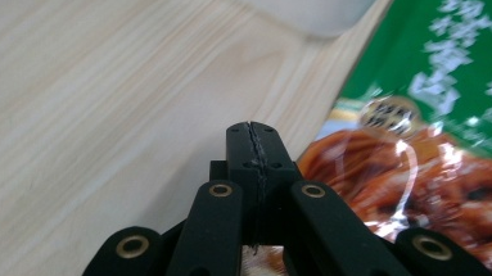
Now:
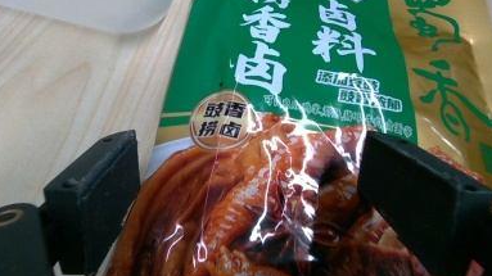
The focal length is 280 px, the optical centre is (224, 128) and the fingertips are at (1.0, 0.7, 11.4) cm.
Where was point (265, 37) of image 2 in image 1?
[445, 65]
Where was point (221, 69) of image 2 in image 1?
[398, 80]
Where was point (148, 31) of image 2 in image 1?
[331, 38]
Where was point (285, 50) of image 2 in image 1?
[464, 80]
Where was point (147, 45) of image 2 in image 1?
[328, 49]
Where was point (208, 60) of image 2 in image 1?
[388, 69]
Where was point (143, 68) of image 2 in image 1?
[323, 67]
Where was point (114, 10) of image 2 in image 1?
[306, 14]
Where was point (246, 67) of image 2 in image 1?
[421, 84]
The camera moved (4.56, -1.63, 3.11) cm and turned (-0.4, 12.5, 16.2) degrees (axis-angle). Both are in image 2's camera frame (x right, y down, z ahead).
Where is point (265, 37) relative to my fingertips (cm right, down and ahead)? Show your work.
Same point in image 1: (445, 65)
Lens distortion: small
Without the rotation = (445, 65) rotated by (0.4, -12.5, -16.2) degrees = (338, 27)
Parallax in x = 338 − 265 = 73 px
Pixels from centre = 338 − 224 = 114 px
Depth = (focal length × move right − pixels from centre × move ahead) ÷ parallax = (280 × 4.56 − 114 × 3.11) ÷ 73 = (1276.8 − 354.54) ÷ 73 = 922.26 ÷ 73 = 12.6 cm
Right of the camera = (x − centre x) × depth ÷ focal length = (265 − 224) × 12.6 ÷ 280 = 1.8 cm
Down from the camera = (y − centre y) × depth ÷ focal length = (37 − 128) × 12.6 ÷ 280 = -4.1 cm
Offset = (right, down, depth) − fingertips = (1.8, -4.1, 12.6) − (1.0, 0.7, 11.4) = (0.8, -4.8, 1.2) cm
Would closing now pinch that exact spot? no
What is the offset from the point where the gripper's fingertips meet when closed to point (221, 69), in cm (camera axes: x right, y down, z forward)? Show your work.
Same point in image 1: (398, 80)
Lens distortion: small
Without the rotation = (398, 80) rotated by (0.4, -12.5, -16.2) degrees = (305, 48)
Parallax in x = 305 − 221 = 84 px
Pixels from centre = 305 − 224 = 81 px
Depth = (focal length × move right − pixels from centre × move ahead) ÷ parallax = (280 × 4.56 − 81 × 3.11) ÷ 84 = (1276.8 − 251.91) ÷ 84 = 1024.89 ÷ 84 = 12.2 cm
Right of the camera = (x − centre x) × depth ÷ focal length = (221 − 224) × 12.2 ÷ 280 = -0.1 cm
Down from the camera = (y − centre y) × depth ÷ focal length = (69 − 128) × 12.2 ÷ 280 = -2.6 cm
Offset = (right, down, depth) − fingertips = (-0.1, -2.6, 12.2) − (1.0, 0.7, 11.4) = (-1.1, -3.3, 0.8) cm
Would closing now pinch that exact spot? no
